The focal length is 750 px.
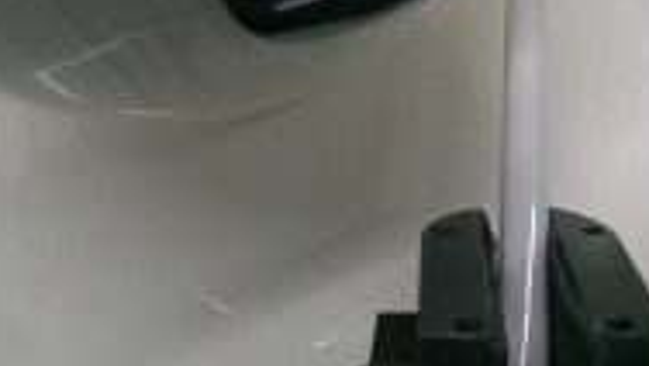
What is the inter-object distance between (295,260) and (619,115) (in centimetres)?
6.3

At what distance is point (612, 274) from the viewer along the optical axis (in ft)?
0.267

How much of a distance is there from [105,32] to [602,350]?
0.062 m

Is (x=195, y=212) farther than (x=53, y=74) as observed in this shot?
Yes

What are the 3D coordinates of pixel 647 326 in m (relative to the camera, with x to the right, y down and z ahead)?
(0.033, 0.014, 0.071)

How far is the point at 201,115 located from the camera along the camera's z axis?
0.361 feet

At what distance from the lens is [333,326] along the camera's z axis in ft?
0.404

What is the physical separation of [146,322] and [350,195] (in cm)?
4.0

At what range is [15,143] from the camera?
0.150 meters

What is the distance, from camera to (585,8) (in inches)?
5.61

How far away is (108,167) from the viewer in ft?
0.477

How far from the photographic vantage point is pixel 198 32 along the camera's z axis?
8.5 centimetres

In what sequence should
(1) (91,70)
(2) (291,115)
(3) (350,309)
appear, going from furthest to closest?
(2) (291,115), (3) (350,309), (1) (91,70)

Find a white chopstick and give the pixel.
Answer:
(522,143)

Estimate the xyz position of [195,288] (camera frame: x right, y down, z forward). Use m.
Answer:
(-0.021, 0.018, 0.131)

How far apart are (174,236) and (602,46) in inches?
3.39

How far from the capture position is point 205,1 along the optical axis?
0.081 m

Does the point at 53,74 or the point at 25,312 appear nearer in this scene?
the point at 53,74
